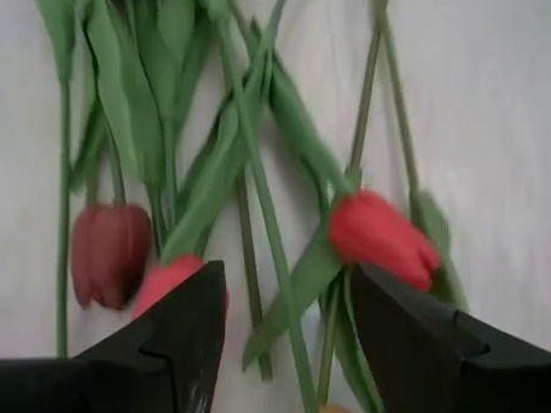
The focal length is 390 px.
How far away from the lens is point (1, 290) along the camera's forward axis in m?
0.174

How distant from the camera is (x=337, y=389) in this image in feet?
0.557

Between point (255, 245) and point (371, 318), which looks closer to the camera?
point (371, 318)

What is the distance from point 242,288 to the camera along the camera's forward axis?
0.180 m

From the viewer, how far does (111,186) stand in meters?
0.189

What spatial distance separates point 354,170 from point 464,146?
2.42 inches

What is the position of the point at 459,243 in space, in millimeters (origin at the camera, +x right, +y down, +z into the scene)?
(88, 18, 192)

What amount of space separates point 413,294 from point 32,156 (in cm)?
19.4

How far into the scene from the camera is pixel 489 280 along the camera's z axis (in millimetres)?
188

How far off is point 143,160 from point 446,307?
13.6 centimetres

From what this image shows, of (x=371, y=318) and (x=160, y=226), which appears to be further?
(x=160, y=226)

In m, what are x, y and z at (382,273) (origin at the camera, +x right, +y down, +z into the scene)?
(0.026, 0.016, 0.095)

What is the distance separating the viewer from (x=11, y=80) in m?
0.203

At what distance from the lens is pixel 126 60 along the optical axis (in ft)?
0.560

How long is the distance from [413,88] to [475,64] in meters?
0.039

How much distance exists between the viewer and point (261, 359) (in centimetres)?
17.3

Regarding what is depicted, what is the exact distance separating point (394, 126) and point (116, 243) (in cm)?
14.8

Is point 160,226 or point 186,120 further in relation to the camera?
point 186,120

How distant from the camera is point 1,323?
17.0cm

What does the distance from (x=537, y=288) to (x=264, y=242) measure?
5.10 inches

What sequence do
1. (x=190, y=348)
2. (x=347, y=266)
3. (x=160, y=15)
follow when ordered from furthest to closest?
(x=160, y=15), (x=347, y=266), (x=190, y=348)

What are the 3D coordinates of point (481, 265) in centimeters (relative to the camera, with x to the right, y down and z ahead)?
(9.7, 2.8, 18.9)

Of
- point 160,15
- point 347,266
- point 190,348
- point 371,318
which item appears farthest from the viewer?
point 160,15
